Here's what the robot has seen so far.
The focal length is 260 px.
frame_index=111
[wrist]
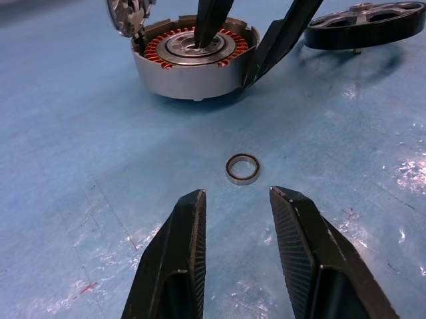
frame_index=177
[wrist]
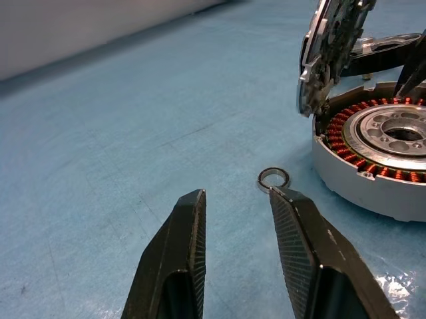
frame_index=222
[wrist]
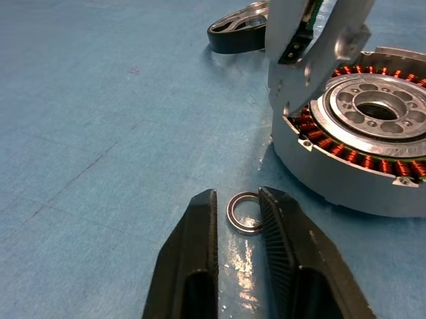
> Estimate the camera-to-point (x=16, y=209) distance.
13.7 cm
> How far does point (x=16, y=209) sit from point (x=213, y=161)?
10.8 cm
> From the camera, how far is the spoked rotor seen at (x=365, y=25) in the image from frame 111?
18.4 cm
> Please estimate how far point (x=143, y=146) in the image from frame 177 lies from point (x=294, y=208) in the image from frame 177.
18.5 cm
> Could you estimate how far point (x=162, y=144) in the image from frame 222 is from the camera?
16.1 cm
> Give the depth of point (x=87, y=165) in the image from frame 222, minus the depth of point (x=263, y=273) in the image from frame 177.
2.0 cm
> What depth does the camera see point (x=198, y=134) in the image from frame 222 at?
16.5 cm
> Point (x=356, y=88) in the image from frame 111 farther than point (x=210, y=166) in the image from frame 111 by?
3.4 cm
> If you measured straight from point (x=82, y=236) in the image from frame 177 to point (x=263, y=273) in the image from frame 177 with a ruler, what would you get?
11.8 cm
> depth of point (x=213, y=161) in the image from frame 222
14.9 cm
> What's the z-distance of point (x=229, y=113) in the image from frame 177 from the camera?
25.5 cm
